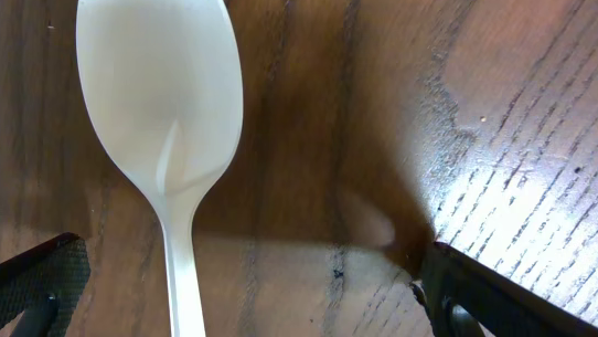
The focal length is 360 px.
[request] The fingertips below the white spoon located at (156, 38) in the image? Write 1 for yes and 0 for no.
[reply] 1
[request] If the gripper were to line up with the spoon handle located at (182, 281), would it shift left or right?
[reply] left
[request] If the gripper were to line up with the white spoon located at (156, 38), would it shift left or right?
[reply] left
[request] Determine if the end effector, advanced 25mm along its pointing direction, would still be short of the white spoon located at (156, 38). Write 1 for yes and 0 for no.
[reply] 0
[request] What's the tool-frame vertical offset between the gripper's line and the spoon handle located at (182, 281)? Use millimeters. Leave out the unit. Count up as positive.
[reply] -10
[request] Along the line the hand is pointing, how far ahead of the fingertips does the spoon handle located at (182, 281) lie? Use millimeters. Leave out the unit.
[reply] 5
